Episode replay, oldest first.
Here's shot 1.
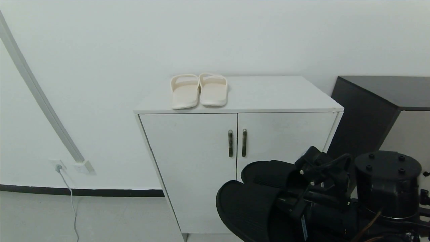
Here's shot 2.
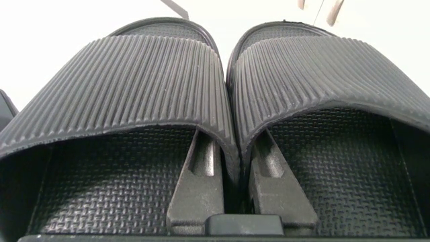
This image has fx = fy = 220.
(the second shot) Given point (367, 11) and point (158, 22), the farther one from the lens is point (367, 11).
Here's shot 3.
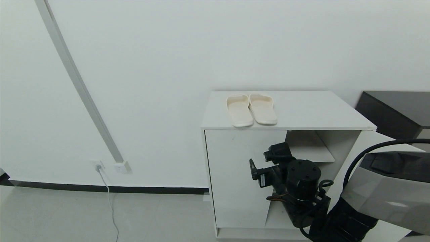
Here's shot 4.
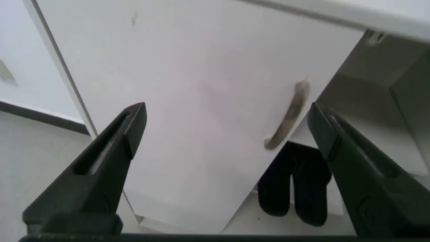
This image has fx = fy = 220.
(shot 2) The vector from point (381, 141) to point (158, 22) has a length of 156 mm.
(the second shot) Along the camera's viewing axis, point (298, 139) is 108 mm out.
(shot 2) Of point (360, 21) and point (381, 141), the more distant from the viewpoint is point (360, 21).
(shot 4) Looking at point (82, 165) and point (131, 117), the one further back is point (131, 117).
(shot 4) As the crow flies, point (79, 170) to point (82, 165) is 2 mm.
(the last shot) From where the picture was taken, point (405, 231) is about 62 mm away.
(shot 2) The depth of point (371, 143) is 114 mm.
